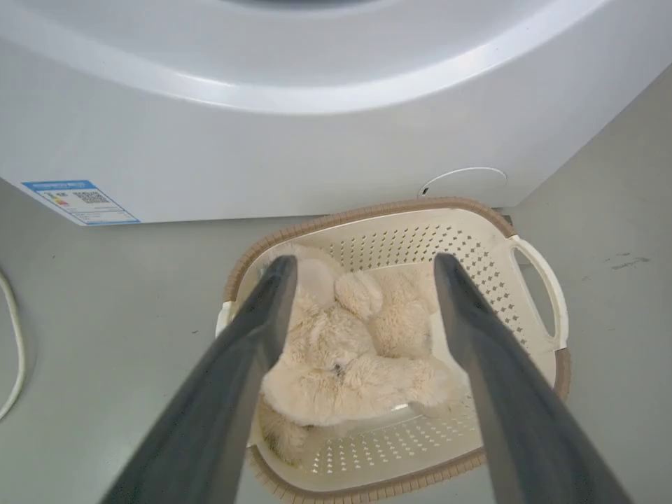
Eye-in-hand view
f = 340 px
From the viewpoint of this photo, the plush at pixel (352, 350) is 0.30 m away.
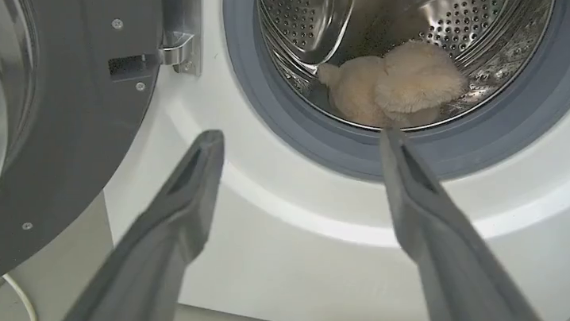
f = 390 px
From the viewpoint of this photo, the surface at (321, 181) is 0.45 m away.
